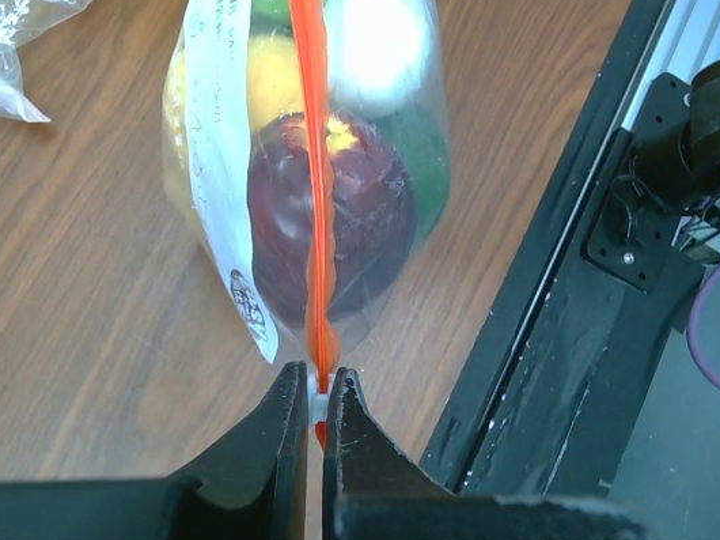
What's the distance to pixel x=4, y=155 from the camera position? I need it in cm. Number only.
36.5
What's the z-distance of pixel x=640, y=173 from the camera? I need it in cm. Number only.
45.0
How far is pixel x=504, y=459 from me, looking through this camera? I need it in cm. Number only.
39.9
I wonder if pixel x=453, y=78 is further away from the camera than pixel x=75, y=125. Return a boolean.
True
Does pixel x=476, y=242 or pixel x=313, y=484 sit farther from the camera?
pixel x=476, y=242
